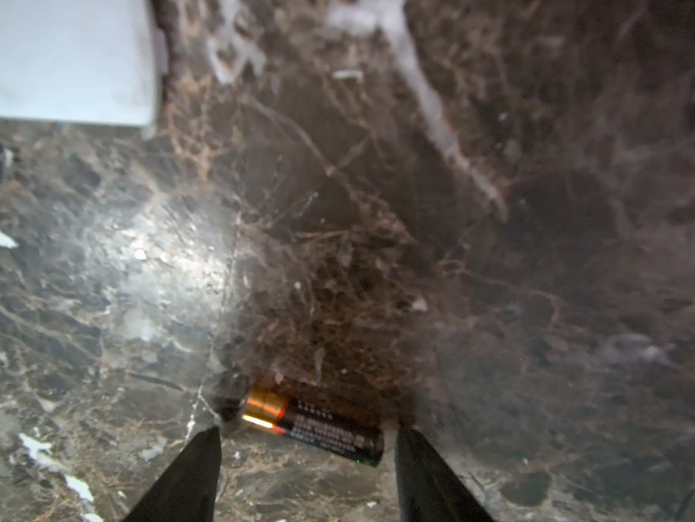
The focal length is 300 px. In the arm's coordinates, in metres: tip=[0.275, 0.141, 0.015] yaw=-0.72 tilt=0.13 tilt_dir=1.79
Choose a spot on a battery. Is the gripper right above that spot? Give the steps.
Battery: pixel (280, 414)
Where the gripper would land: (303, 435)
Offset right in the picture ≈ -0.005 m
Offset up in the picture ≈ 0.017 m
Picture right, in the arm's axes = (cos(yaw), sin(yaw)) = (cos(-0.72), sin(-0.72)) = (0.752, -0.659)
Picture up, in the arm's axes = (-sin(yaw), cos(yaw)) = (0.659, 0.752)
Move = offset right · picture right + offset up · picture up = -0.005 · (0.752, -0.659) + 0.017 · (0.659, 0.752) = (0.007, 0.016) m
New position = tip + move = (0.275, 0.141) + (0.007, 0.016) = (0.282, 0.157) m
Length of the move = √(0.007² + 0.016²) = 0.017 m
Lined up (within 0.02 m)? 0.017 < 0.02, so yes
